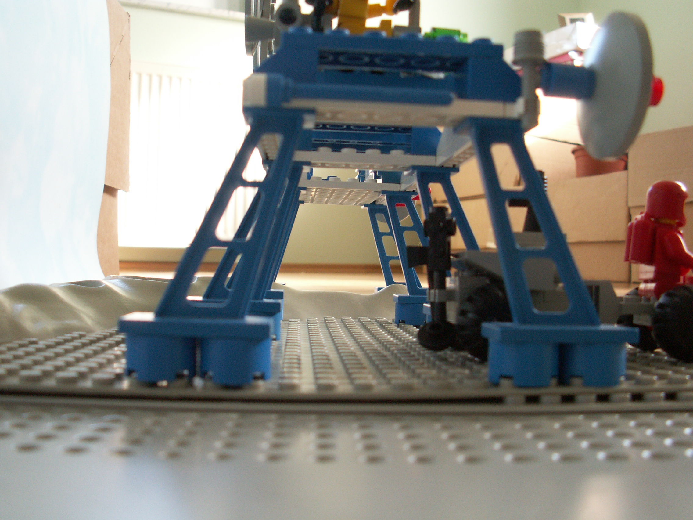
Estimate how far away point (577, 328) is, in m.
0.155
